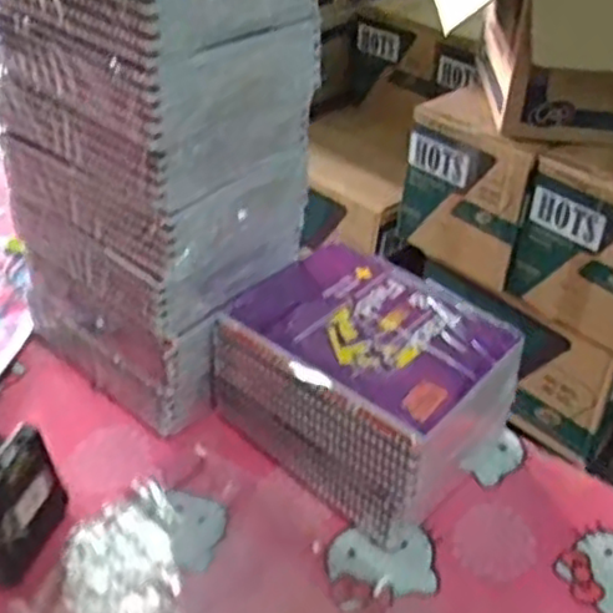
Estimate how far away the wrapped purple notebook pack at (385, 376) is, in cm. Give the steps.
Edges: (232, 301), (452, 485)
True size ≈ 23.9 cm
Size in pixels = √((452 − 232)² + (485 − 301)²) = 287 px
Focal length ≈ 790 px
Distance = focal length × true size / size in pixels = 790 × 23.9 / 287 = 65.8 cm
